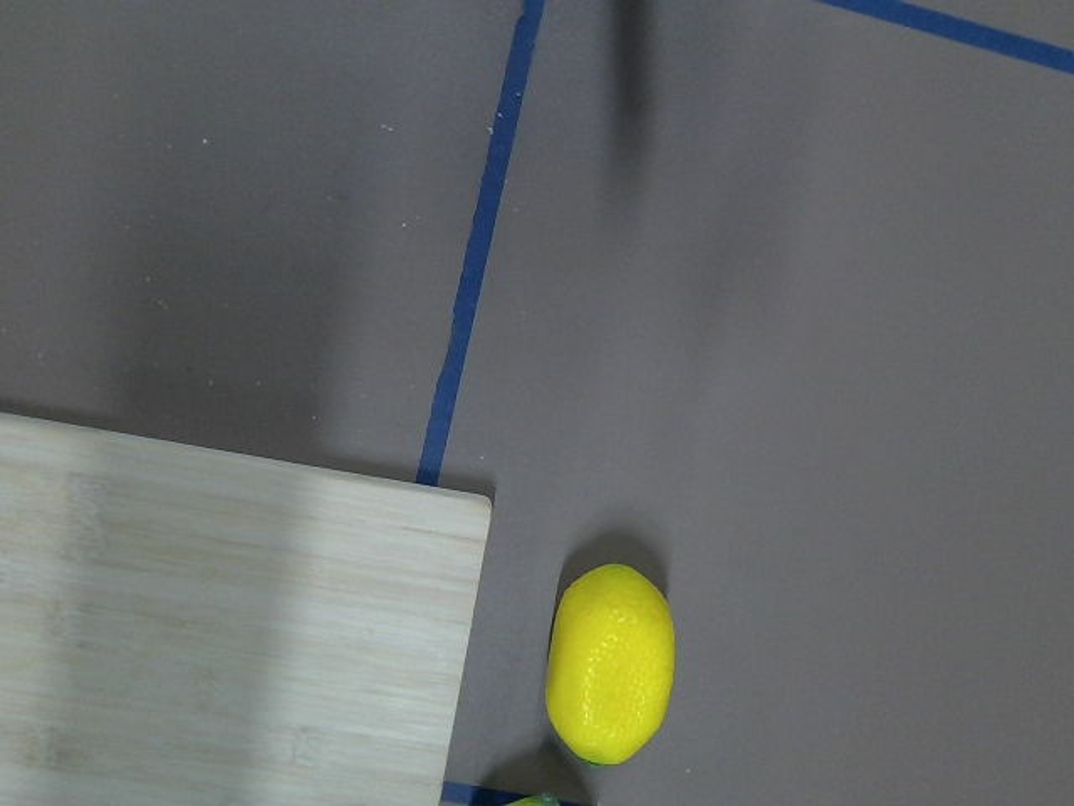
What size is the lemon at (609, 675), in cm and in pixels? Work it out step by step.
Physical size ≈ 8.3 cm
Endpoints: (601, 763), (621, 565)
Size in pixels = √((621 - 601)² + (763 - 565)²) = 199 px
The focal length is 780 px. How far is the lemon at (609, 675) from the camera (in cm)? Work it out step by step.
Depth = focal length × physical size / size in pixels = 780 × 8.3 / 199 = 32.5 cm
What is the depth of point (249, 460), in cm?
33.4
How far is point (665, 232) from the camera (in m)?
0.350
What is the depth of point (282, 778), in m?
0.343
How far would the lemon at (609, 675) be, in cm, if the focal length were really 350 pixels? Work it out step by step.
Depth = focal length × physical size / size in pixels = 350 × 8.3 / 199 = 14.6 cm
